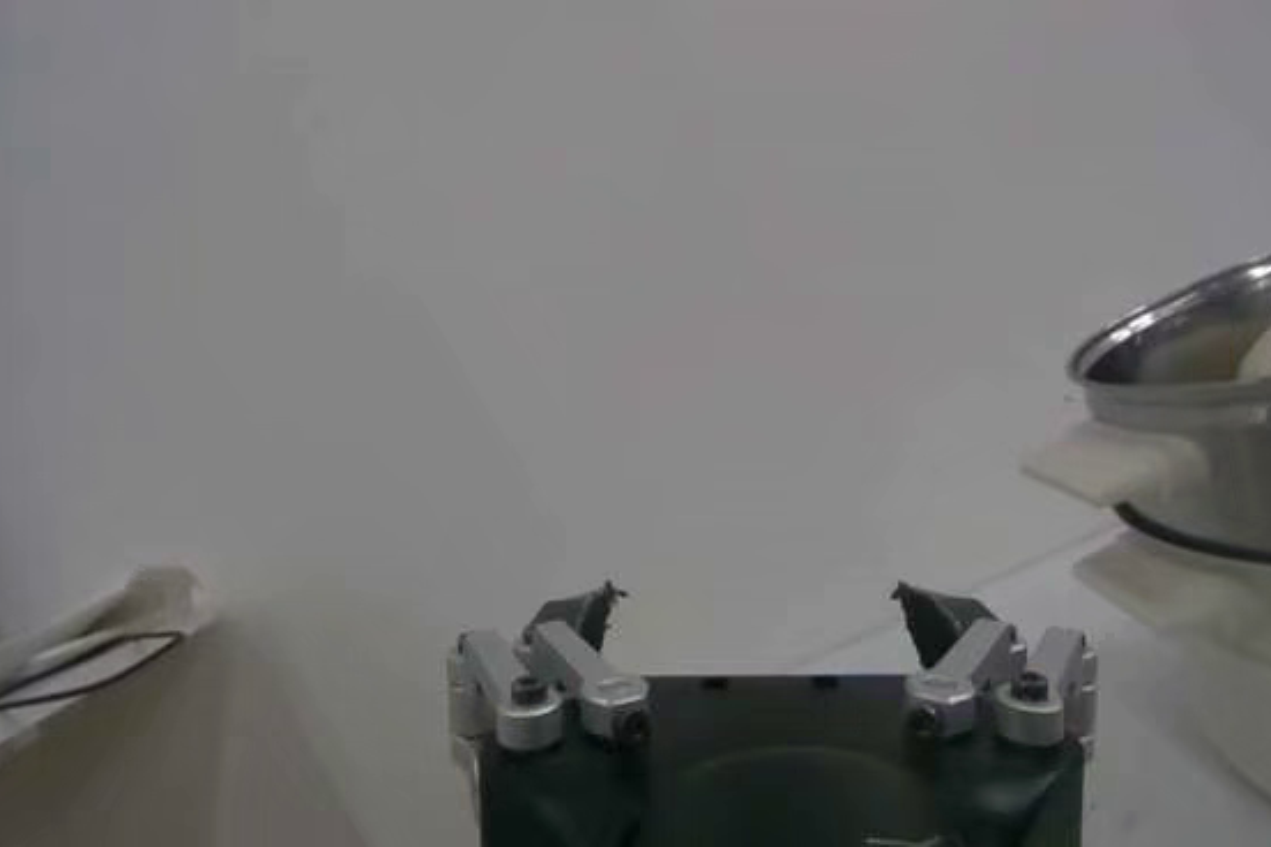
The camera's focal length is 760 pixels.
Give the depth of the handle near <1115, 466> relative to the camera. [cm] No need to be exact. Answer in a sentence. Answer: It's about 32 centimetres away.
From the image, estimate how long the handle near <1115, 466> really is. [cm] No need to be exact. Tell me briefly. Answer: Approximately 8 centimetres.
